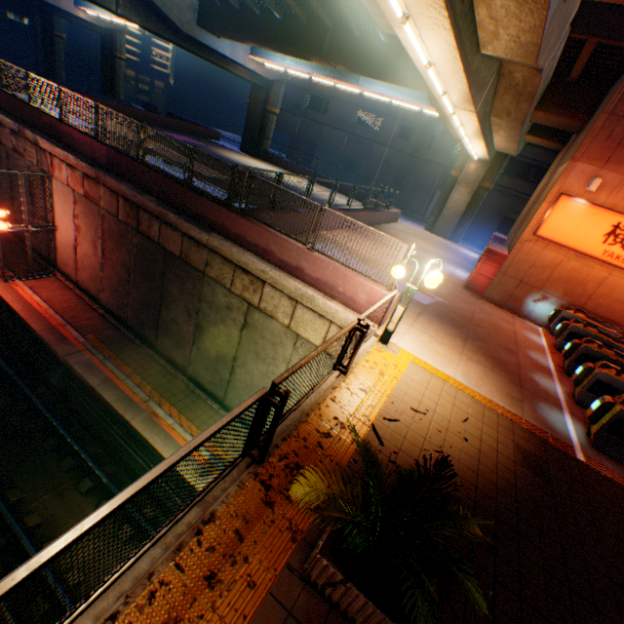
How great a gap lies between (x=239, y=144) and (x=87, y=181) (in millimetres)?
37808

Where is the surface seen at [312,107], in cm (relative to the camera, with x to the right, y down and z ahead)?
(6, -2676, 4088)

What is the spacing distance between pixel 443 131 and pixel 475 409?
36463 mm

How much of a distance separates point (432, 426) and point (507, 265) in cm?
1051

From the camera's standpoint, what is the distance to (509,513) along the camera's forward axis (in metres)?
4.41

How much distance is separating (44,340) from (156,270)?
5482mm

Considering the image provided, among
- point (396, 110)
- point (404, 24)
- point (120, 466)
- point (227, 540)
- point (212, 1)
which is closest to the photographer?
point (227, 540)

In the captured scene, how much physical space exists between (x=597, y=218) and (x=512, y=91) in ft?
18.7

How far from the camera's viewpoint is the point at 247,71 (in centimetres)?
2798

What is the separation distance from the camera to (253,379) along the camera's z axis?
10805mm

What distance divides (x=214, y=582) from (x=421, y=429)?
12.4 ft

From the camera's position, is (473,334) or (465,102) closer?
(473,334)

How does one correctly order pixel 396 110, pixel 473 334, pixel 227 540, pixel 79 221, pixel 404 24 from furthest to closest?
pixel 396 110 → pixel 79 221 → pixel 473 334 → pixel 404 24 → pixel 227 540

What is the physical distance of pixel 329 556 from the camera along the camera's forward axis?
2812 millimetres

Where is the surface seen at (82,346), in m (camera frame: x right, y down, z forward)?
(-9.22, 1.39, 12.53)

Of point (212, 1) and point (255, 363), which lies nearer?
point (255, 363)

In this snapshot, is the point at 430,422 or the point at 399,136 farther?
the point at 399,136

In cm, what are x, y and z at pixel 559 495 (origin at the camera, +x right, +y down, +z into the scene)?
(397, 295, 502)

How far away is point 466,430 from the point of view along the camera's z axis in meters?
5.68

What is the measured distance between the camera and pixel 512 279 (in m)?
13.1

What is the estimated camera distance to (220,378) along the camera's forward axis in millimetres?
11719

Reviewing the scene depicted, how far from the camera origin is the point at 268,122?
32.0m

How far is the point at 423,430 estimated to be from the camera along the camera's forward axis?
17.4 ft
